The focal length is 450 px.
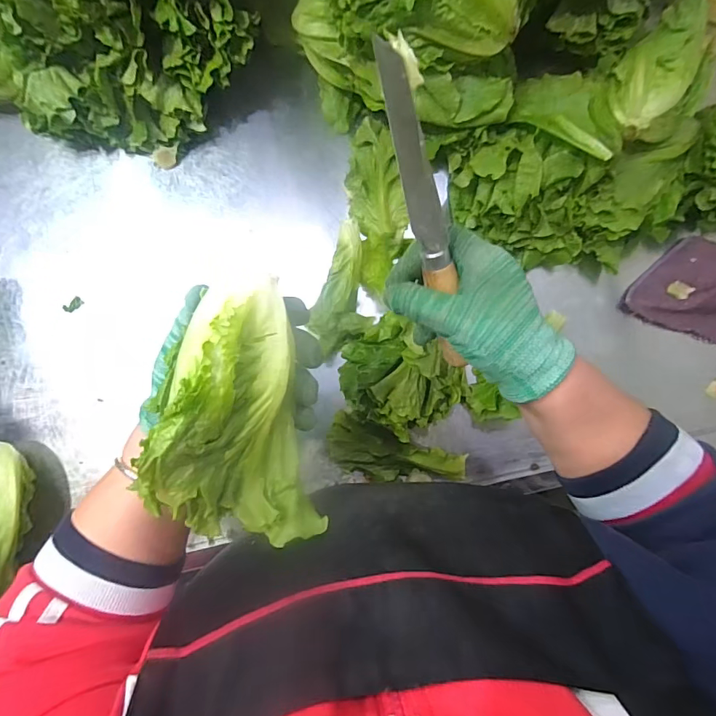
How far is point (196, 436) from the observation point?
0.745 ft

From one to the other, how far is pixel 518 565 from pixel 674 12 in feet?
1.77

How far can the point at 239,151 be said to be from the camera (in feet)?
1.65

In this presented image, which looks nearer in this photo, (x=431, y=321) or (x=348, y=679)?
(x=348, y=679)

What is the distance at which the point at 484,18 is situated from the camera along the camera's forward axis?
0.37 meters

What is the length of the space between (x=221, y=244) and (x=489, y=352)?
335 millimetres

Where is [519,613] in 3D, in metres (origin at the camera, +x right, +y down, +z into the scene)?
(0.078, 0.123, 0.215)

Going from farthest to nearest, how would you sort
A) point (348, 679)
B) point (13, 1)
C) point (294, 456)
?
point (13, 1) → point (294, 456) → point (348, 679)

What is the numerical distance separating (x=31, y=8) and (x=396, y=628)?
554 mm

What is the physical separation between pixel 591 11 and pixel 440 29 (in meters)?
0.19

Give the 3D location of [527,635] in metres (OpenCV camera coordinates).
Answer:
(0.078, 0.128, 0.206)

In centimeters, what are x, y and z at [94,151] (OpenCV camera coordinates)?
(-29.2, -22.8, 49.5)

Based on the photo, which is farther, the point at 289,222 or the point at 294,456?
the point at 289,222

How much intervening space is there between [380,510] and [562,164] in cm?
36.6

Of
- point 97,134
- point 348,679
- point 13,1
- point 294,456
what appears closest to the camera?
point 348,679

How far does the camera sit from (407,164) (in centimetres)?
24.4

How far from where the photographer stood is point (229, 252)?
1.594 feet

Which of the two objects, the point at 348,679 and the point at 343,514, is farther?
the point at 343,514

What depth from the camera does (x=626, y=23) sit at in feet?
1.47

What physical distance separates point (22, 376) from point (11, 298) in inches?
3.34

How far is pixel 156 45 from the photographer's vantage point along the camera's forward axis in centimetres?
43.2

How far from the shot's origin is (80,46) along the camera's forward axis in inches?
16.59

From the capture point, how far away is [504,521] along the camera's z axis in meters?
0.27
